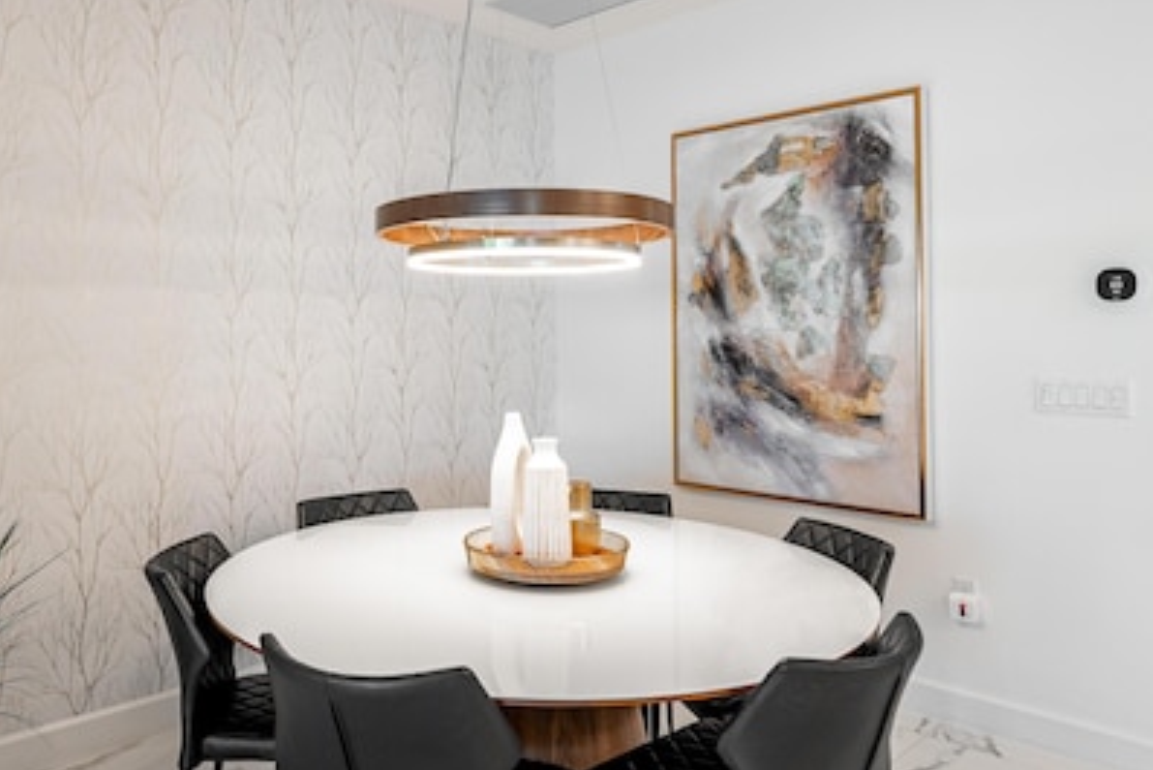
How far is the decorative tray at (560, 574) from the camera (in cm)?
230.3
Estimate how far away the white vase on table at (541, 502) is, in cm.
232.6
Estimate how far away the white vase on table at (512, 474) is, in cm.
245.3
